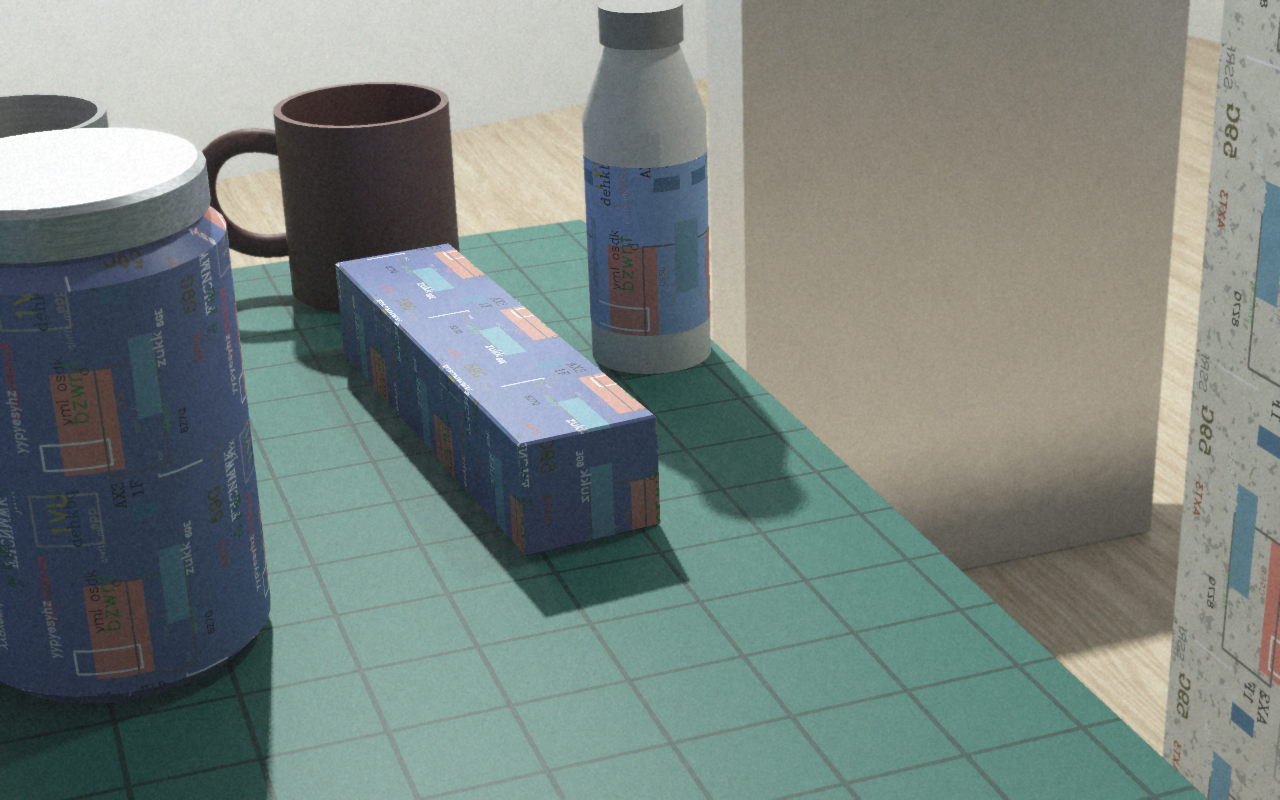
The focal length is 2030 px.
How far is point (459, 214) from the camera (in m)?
3.37
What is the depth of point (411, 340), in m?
0.68
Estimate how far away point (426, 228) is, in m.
0.81
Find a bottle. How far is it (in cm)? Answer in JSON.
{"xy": [646, 194], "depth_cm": 71.8}
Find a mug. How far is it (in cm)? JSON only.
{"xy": [349, 179], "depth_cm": 79.1}
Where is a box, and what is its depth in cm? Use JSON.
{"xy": [501, 399], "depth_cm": 63.3}
